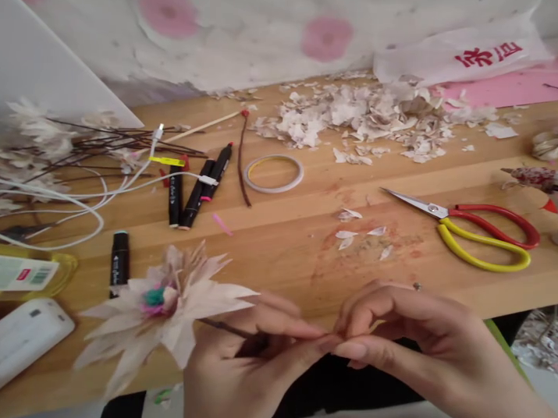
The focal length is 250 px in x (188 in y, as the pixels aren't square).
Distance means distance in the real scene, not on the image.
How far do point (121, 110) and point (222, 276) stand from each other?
0.40 m

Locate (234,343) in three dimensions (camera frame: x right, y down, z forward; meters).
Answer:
(-0.025, 0.104, 0.153)

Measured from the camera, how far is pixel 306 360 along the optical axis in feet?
0.48

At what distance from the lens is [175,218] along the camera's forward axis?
0.36 metres

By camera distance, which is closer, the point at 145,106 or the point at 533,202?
the point at 533,202

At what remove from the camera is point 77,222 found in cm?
40.2

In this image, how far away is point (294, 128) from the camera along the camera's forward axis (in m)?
0.39

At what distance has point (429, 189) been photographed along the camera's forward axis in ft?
1.05

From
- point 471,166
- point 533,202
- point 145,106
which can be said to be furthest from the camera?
point 145,106

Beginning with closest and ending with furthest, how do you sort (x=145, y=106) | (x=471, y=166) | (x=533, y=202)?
1. (x=533, y=202)
2. (x=471, y=166)
3. (x=145, y=106)

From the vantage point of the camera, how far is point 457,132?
357 mm

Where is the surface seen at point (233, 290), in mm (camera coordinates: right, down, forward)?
(-20, 48, 117)

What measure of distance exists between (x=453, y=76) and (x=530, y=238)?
1.216 ft

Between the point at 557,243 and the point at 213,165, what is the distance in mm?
476

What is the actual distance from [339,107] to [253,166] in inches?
7.76

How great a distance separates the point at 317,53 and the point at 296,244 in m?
0.47

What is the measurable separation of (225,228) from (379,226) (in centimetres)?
20.6

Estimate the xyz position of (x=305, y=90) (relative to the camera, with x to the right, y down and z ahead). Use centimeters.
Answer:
(5.3, -30.9, 47.0)

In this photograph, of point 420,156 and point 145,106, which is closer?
point 420,156

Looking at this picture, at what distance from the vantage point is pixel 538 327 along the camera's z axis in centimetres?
72.4

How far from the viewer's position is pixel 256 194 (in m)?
0.37

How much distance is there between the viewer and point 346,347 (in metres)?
0.14
